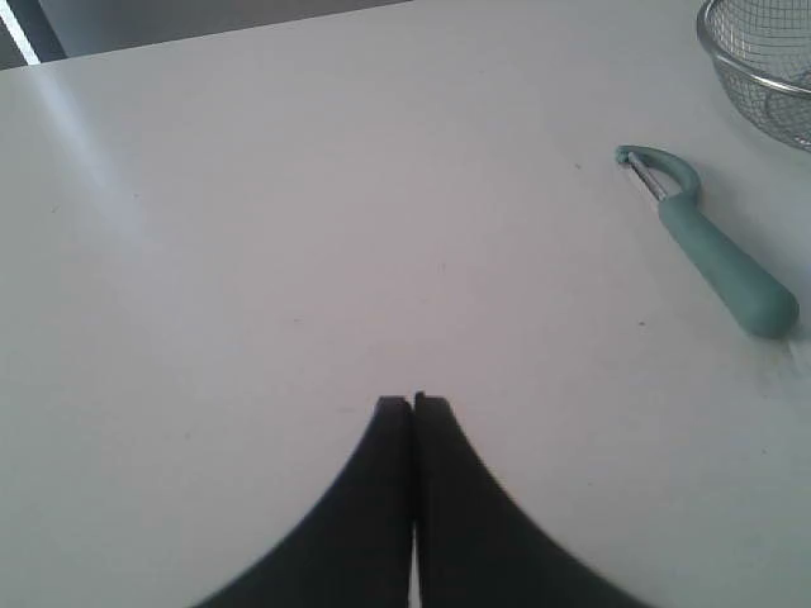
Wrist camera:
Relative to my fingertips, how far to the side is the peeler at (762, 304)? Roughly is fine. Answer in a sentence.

The left/right gap between the gripper fingers and the peeler measures 6 in to the right.

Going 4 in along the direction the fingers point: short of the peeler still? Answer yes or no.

Yes

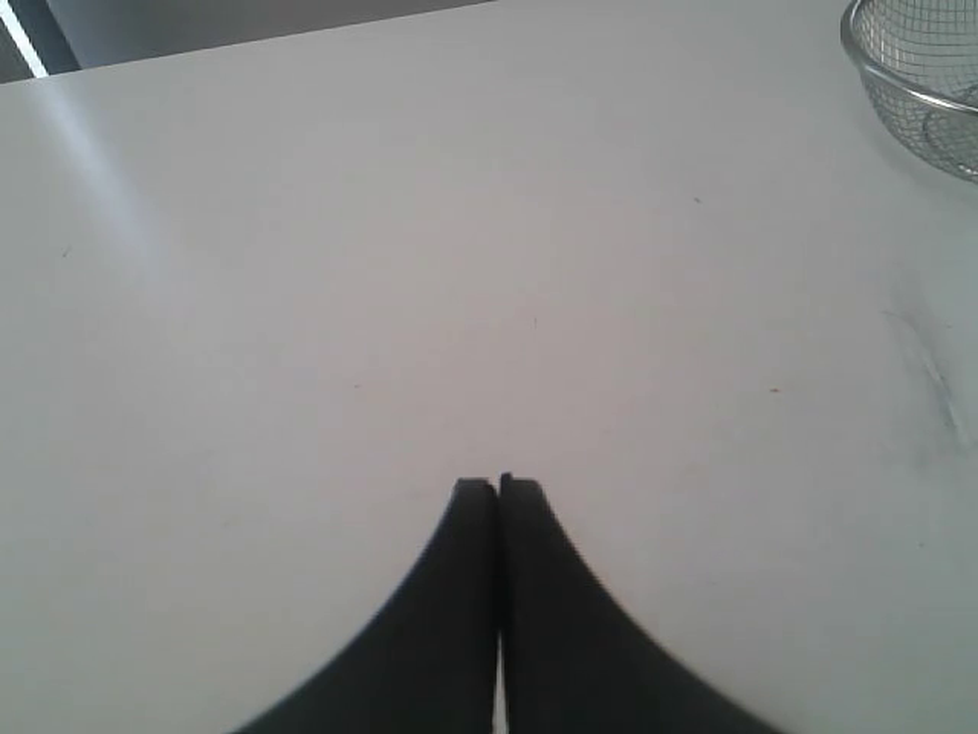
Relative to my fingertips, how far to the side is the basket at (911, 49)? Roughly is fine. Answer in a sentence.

The left/right gap between the gripper fingers and the basket measures 9 in to the right.

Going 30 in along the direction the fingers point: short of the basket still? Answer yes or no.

No

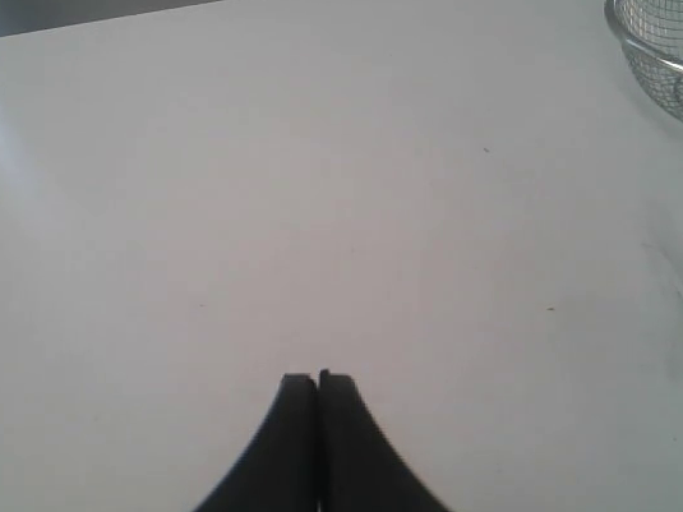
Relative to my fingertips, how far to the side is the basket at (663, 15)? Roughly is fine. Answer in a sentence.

The left/right gap between the gripper fingers and the basket measures 9 in to the right.

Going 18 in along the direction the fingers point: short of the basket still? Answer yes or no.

No

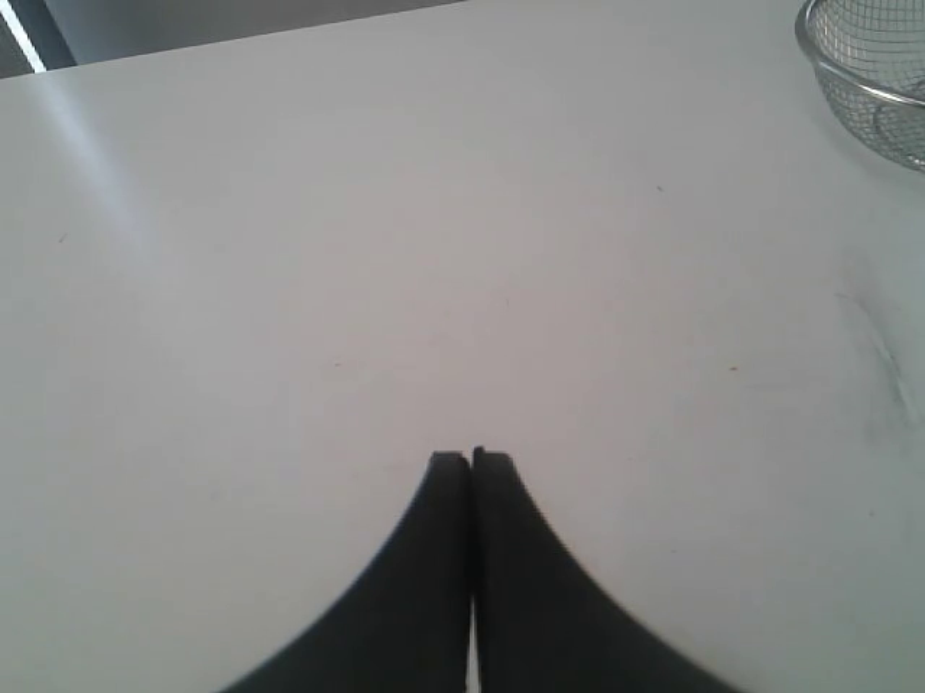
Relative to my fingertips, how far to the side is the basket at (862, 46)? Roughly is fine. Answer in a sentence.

The left/right gap between the gripper fingers and the basket measures 9 in to the right.

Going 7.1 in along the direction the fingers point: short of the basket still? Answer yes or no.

Yes

